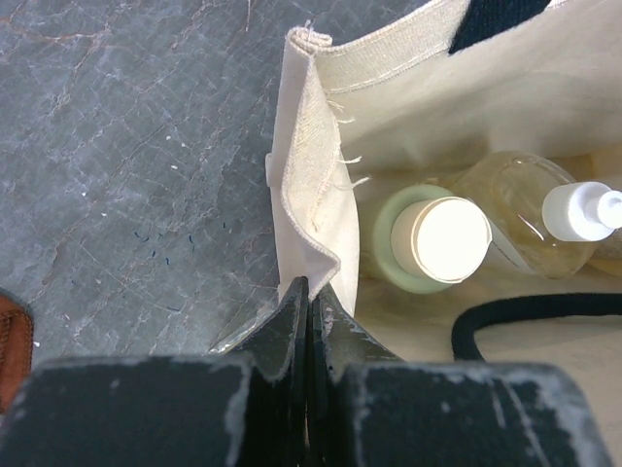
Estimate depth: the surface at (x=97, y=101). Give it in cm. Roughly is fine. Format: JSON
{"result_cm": 33}
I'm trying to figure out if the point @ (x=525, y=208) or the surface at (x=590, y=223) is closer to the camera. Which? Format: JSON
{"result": "surface at (x=590, y=223)"}
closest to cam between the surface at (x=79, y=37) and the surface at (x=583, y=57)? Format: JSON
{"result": "surface at (x=583, y=57)"}
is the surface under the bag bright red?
No, it's dark grey.
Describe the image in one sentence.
A dark gripper is at the edge of an open cream fabric bag with dark handles, which holds a clear bottle of yellowish liquid and a pale green container with a white cap, on a dark grey, scuffed surface.
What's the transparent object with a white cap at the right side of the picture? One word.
Bottle
